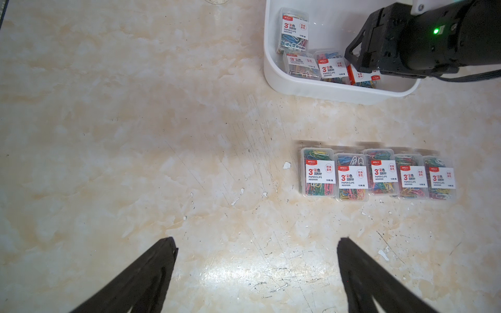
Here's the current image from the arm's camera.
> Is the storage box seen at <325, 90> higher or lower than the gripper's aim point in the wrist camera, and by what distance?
Up 5 centimetres
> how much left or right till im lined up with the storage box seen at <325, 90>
Right 11 centimetres
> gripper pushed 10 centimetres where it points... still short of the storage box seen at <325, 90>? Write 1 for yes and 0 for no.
1
